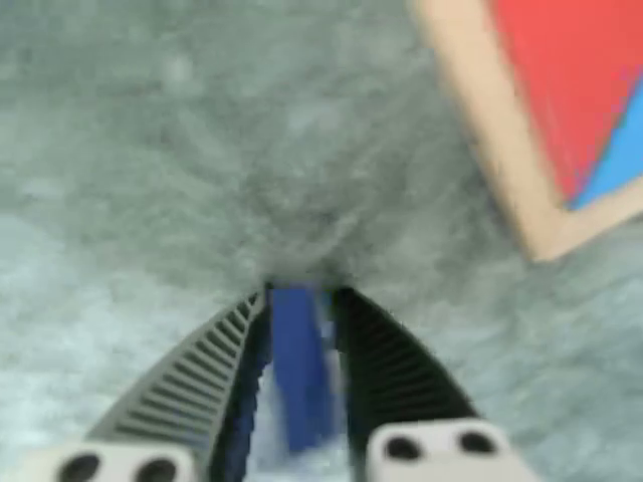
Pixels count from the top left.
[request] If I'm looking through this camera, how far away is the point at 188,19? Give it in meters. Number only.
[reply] 0.080
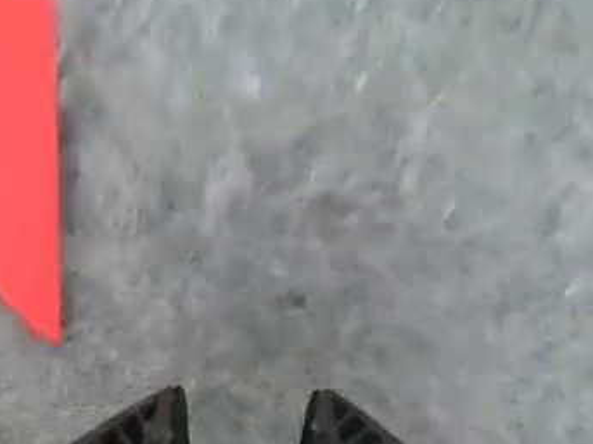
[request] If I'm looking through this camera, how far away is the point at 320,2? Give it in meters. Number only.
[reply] 0.233
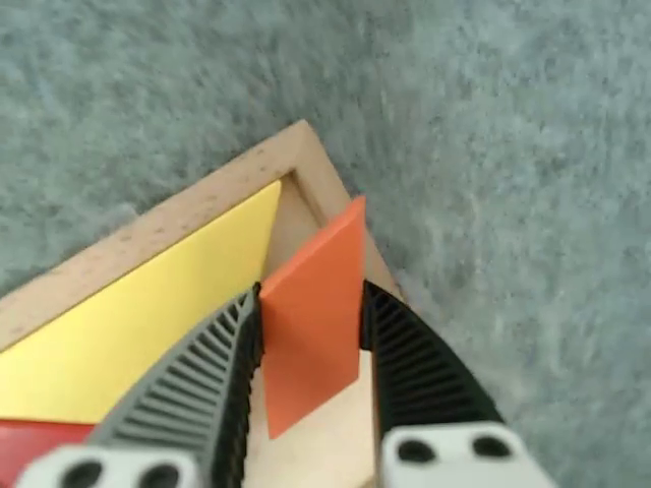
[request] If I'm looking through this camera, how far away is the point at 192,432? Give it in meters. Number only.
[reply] 0.078
